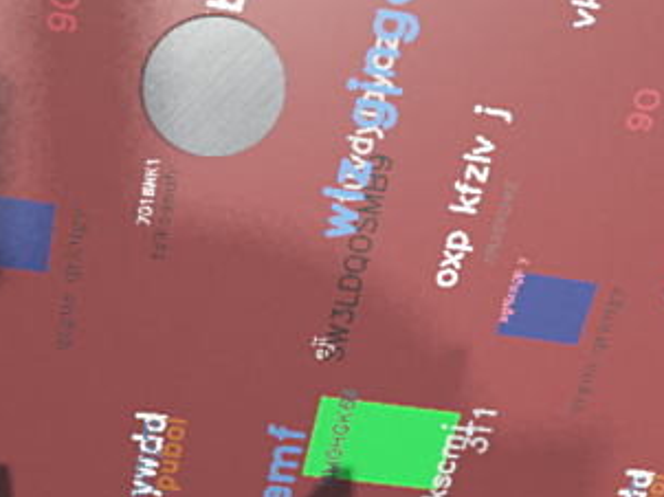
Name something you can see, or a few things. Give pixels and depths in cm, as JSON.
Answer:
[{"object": "coin", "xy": [214, 84], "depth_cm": 14.8}, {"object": "book", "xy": [337, 333], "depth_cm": 16.8}]

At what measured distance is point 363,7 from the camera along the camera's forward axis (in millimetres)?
149

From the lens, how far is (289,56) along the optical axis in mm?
150

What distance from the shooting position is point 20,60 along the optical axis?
145mm

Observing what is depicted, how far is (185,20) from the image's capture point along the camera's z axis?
145mm

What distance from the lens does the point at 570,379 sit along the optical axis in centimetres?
17.8
